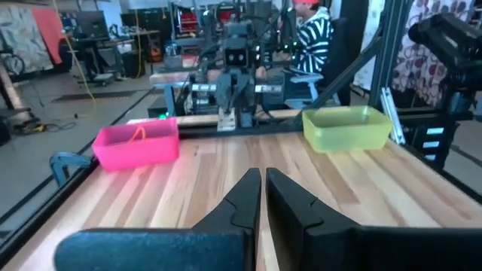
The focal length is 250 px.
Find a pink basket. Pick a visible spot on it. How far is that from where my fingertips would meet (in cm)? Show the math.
Where the fingertips would meet: at (265, 180), depth ≈ 11.0 cm
Pink basket: at (124, 153), depth ≈ 53.3 cm
Ahead = object depth − fingertip depth = 53.3 − 11.0 = 42.3 cm
Right of the fingertips ≈ -26.8 cm
Down from the fingertips ≈ 1.5 cm
Total distance = √(ahead² + right² + down²) = √(42.3² + (-26.8)² + 1.5²) = 50.1 cm
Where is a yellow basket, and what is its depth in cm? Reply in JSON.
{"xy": [345, 128], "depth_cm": 54.1}
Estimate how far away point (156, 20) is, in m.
4.47
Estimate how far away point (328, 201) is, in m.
0.42
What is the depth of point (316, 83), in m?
1.83
